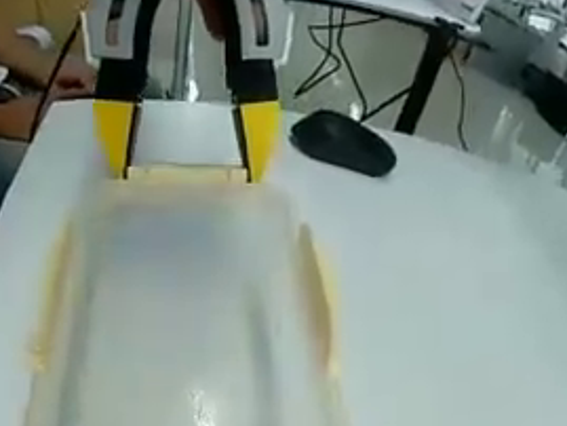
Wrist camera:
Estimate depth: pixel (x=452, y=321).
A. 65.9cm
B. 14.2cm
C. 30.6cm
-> C
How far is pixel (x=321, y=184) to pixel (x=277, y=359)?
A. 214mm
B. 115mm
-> A
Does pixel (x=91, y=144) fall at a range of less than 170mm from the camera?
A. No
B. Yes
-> A
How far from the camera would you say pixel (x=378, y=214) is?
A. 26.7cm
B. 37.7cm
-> B
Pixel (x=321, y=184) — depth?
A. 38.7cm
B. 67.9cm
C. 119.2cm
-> A
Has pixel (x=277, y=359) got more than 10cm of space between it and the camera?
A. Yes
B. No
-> A
